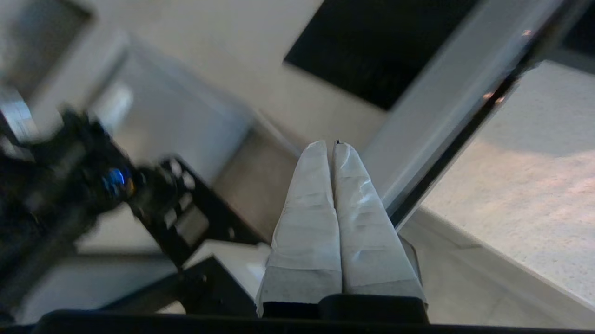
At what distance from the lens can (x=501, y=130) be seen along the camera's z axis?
0.42 m

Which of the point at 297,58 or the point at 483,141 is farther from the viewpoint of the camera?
the point at 297,58

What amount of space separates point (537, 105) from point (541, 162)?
3.18 inches

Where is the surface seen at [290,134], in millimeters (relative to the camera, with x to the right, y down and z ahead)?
(-13, -57, 523)

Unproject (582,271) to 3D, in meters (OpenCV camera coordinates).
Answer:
(0.343, 0.126, 0.356)

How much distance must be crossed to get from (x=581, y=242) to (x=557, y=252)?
2.9 centimetres

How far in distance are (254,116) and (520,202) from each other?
43.3 cm

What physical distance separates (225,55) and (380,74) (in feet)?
1.03

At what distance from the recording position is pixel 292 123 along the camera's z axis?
1.728 feet

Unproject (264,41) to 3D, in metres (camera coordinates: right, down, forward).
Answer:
(-0.067, -0.248, 0.589)

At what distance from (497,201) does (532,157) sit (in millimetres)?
76

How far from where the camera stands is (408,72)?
1.567ft

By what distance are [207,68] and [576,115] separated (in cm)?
61.9

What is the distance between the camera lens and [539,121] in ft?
1.34

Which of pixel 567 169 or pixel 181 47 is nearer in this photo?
pixel 567 169

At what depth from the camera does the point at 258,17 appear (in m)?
0.61

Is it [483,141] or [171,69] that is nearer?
[483,141]

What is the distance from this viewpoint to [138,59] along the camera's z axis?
0.71 meters

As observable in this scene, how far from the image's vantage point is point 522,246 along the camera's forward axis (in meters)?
0.38

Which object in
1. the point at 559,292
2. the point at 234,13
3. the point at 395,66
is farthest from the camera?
the point at 234,13

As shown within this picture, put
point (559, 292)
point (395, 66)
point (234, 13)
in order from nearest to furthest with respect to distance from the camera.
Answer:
point (559, 292)
point (395, 66)
point (234, 13)

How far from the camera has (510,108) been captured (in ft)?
1.39

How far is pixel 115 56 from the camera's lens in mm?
740
